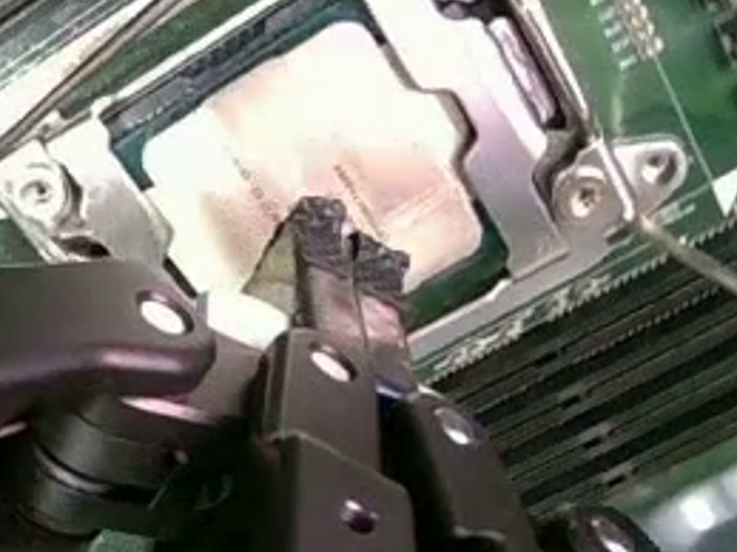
Operator: Depth of the point at x=61, y=379 from the viewer in inches? Tell me briefly.
Robot: 3.8 in.
Operator: What is the Euclidean distance between the point at x=536, y=41 and the point at x=351, y=95 in inches? Answer in a sentence.
Robot: It's about 1.1 in.
Operator: From where this photo was taken, how far away is the point at x=55, y=351 in inches? Tell me briefly.
Robot: 3.8 in.
Operator: Does the point at x=536, y=41 fall at a range of less than 11 in from the camera? (yes/no)
Robot: yes
Operator: How far away does the point at x=351, y=95 sit from the point where this was shot in inches? Tell me briefly.
Robot: 6.5 in, roughly.
Operator: Quick sanity check: the point at x=732, y=268 more than 6 in out from the camera? (yes/no)
Robot: yes
Operator: Distance of the point at x=658, y=194 relative to the point at x=519, y=519 in inches? Answer in a sentence.
Robot: I'd say 3.5 in.
